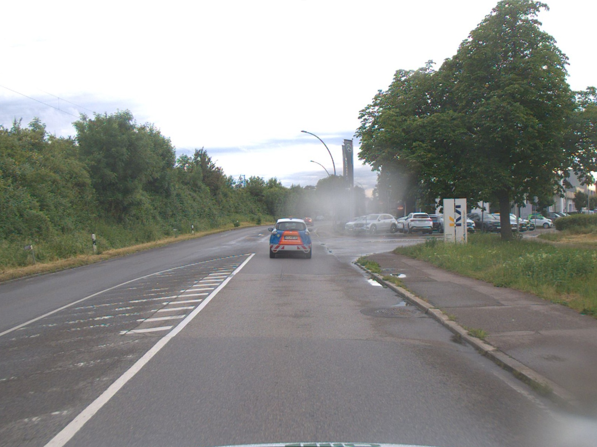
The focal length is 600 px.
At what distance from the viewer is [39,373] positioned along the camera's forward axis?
5993 millimetres

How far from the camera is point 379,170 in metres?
30.4

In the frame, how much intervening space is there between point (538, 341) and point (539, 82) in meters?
22.2

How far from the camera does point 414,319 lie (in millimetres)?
9361

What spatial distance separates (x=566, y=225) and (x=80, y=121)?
3244 cm

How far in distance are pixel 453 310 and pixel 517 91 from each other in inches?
789

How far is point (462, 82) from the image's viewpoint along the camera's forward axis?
26266 millimetres

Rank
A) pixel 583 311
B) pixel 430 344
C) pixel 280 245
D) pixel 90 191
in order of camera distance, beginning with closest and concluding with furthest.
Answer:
pixel 430 344, pixel 583 311, pixel 280 245, pixel 90 191

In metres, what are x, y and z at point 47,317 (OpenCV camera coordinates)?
(-4.01, 1.44, 9.66)

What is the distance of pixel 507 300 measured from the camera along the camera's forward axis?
10.5 metres

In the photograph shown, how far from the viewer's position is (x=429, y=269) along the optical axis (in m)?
17.1

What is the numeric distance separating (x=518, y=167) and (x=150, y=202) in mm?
35611

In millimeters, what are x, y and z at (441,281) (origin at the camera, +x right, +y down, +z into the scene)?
(3269, 1275, 13793)

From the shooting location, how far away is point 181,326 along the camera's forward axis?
28.3ft

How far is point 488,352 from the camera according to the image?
716 cm

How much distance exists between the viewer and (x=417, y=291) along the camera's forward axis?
39.4 feet

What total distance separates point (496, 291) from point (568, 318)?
10.0ft

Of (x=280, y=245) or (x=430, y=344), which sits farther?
(x=280, y=245)

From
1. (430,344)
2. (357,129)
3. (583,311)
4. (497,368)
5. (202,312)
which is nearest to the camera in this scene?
(497,368)

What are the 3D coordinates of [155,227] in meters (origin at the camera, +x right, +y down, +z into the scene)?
(-11.46, 0.27, 48.28)

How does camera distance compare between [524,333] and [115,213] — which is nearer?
[524,333]

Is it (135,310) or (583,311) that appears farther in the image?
(135,310)

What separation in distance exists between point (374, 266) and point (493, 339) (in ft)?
34.7
